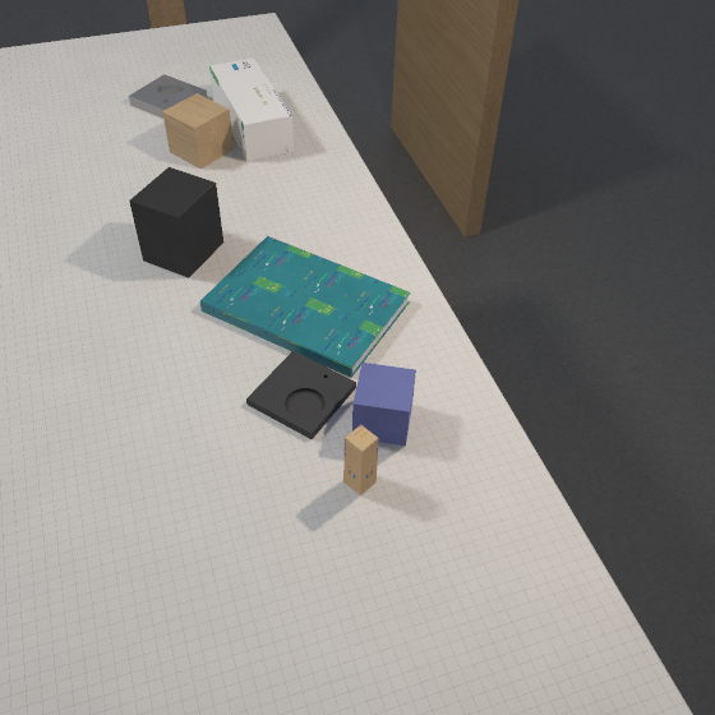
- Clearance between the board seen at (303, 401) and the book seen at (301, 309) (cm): 0.5 cm
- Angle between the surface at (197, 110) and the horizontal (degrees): 0°
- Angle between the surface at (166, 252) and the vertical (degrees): 0°
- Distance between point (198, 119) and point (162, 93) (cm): 17.4 cm
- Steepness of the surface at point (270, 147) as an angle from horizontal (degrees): 90°
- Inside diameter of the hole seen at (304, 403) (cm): 3.8 cm
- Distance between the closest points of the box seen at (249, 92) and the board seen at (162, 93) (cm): 1.0 cm
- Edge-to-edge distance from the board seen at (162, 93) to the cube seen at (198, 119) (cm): 5.1 cm
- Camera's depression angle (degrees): 47°
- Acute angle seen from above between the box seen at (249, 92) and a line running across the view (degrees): 68°
